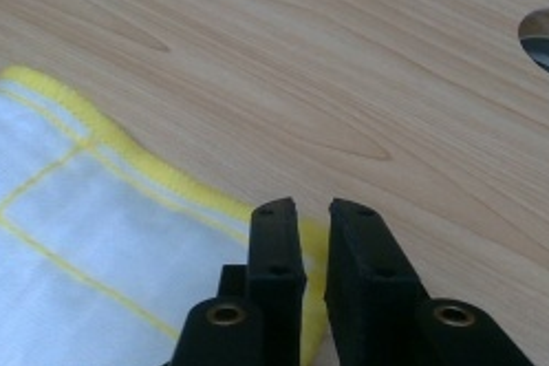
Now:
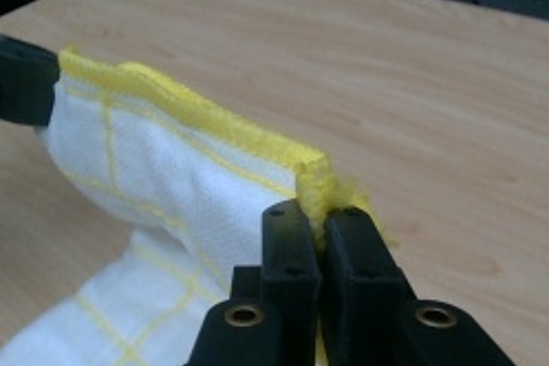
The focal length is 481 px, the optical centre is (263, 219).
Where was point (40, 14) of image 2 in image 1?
out of view
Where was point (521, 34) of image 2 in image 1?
out of view
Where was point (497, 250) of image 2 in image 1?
hidden
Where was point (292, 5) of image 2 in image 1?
out of view
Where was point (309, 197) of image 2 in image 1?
moved
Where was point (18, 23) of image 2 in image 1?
out of view
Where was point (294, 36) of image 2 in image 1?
out of view
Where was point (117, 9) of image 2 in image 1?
out of view
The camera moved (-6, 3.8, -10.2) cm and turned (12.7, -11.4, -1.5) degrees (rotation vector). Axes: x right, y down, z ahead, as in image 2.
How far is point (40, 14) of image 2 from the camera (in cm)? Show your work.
In image 1: out of view, so can't triangulate
Estimated depth ≈ 49.4 cm
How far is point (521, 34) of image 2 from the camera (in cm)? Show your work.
In image 1: out of view, so can't triangulate
Estimated depth ≈ 36.4 cm
